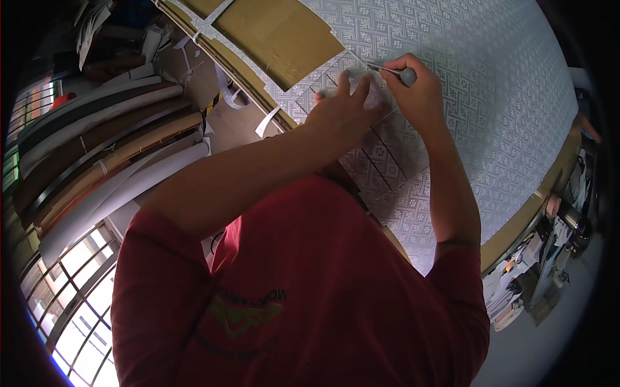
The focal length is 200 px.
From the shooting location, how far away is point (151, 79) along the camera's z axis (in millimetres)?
1144

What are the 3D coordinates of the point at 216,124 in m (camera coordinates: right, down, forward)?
(-0.664, -0.474, 1.292)

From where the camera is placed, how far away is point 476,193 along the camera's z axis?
1.148ft

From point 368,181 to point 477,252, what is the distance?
10.09 inches

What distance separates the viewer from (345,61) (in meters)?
0.296

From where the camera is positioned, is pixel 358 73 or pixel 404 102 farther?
pixel 358 73

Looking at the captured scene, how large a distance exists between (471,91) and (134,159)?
143.9cm

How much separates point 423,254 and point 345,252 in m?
0.350

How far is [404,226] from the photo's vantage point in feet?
1.339

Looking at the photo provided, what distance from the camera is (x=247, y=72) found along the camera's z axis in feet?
1.075

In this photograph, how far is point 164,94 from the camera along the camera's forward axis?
1.198 metres

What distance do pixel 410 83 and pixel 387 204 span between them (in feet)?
0.830

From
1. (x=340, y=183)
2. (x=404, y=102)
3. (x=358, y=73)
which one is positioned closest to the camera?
(x=404, y=102)

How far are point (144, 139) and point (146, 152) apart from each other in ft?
0.439

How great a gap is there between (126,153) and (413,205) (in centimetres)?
137.6

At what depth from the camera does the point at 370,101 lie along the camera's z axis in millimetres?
319

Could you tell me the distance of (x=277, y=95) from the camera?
33.7cm

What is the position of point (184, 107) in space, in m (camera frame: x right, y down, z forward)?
(-0.946, -0.624, 1.224)

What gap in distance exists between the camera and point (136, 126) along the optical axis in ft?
4.144

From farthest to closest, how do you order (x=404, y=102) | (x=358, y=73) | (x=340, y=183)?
(x=340, y=183), (x=358, y=73), (x=404, y=102)

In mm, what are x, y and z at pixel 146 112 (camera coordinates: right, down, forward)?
(-1425, -675, 1234)

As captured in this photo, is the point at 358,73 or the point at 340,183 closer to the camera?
the point at 358,73
